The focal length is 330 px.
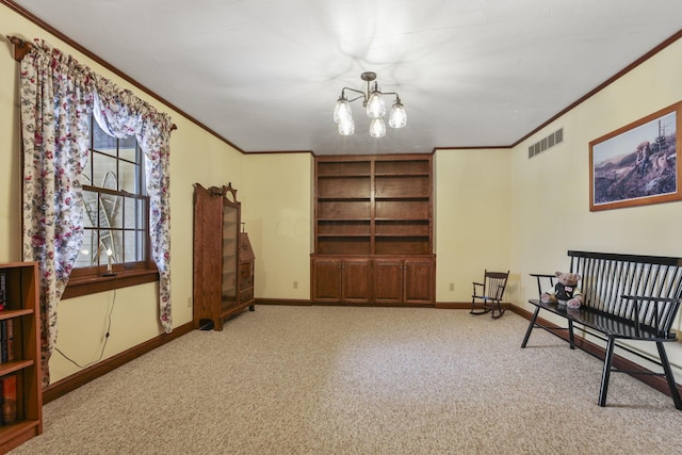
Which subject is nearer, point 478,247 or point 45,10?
point 45,10

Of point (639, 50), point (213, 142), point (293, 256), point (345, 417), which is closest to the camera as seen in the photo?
point (345, 417)

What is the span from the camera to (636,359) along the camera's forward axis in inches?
104

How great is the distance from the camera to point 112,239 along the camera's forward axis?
2.98 m

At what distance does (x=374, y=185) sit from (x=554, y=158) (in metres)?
2.56

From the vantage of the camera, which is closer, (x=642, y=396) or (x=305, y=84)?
(x=642, y=396)

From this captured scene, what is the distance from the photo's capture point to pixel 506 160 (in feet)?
16.6

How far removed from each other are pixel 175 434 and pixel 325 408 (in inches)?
34.2

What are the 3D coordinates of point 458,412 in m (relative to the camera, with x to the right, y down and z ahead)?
(0.73, 1.16, 2.09)

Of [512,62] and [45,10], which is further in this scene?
[512,62]

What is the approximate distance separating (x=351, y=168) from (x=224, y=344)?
3.47 metres

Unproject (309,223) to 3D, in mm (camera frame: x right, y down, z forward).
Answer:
(-508, -69, 5414)

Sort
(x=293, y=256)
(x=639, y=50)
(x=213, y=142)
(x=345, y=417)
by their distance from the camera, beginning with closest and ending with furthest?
(x=345, y=417) < (x=639, y=50) < (x=213, y=142) < (x=293, y=256)

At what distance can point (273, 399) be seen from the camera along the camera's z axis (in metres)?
2.26

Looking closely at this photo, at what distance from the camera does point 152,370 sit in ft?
9.03

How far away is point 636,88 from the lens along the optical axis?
8.66 feet

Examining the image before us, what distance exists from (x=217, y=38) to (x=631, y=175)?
3357 mm

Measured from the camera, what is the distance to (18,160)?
2.07 meters

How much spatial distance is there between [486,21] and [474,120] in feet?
6.44

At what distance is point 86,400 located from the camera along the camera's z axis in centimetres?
226

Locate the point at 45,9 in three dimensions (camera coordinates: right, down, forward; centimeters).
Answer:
(-182, -134, 206)

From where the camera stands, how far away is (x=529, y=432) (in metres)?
1.89

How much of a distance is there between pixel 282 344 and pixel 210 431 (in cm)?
150
